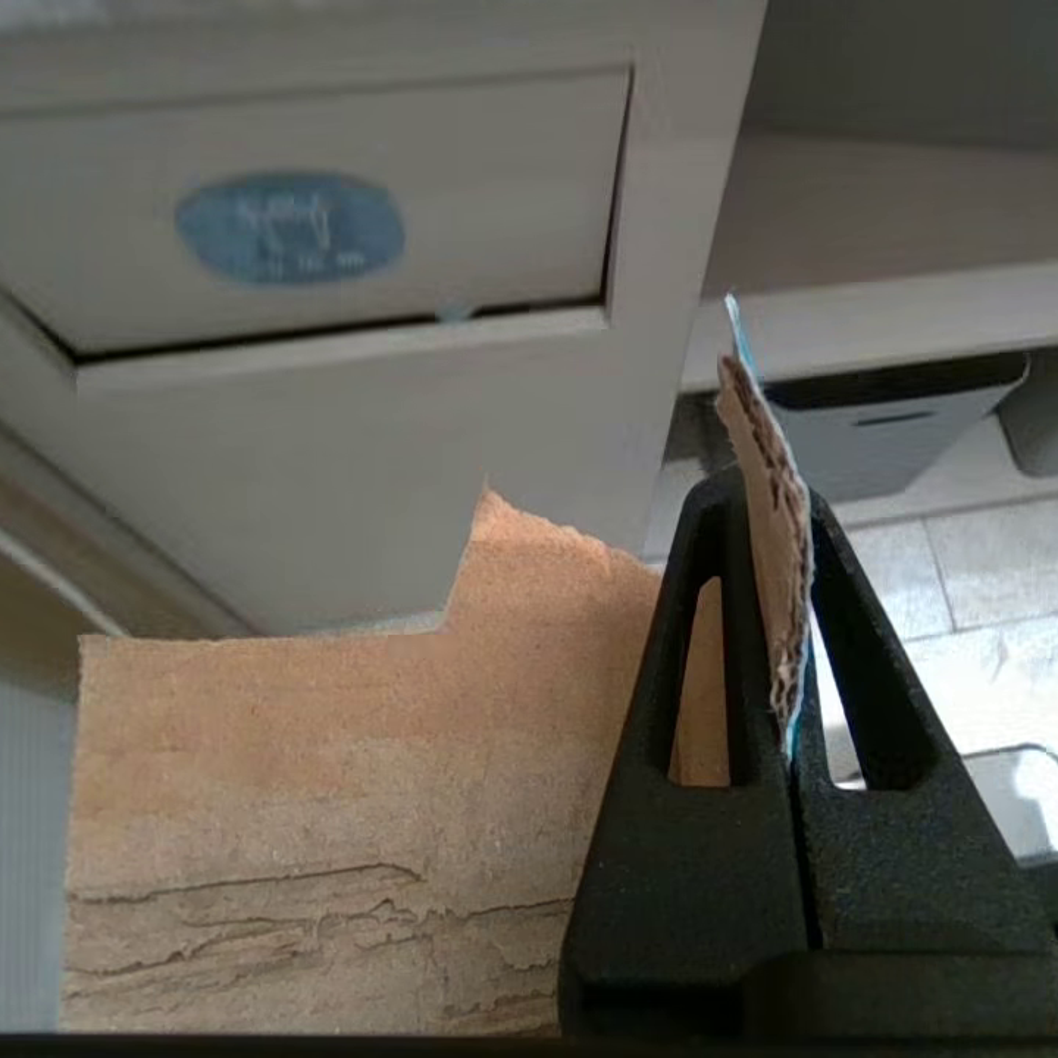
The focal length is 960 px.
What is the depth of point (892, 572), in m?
1.15
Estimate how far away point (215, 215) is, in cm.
42.8
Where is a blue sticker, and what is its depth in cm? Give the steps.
Pixel: (288, 229)
Edge pixels: (178, 228), (401, 228)
Span in the image = 401 − 178 = 223 px
True span ≈ 10.0 cm
Depth = focal length × true span / span in the image = 960 × 10.0 / 223 = 43.0 cm
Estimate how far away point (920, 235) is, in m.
0.77
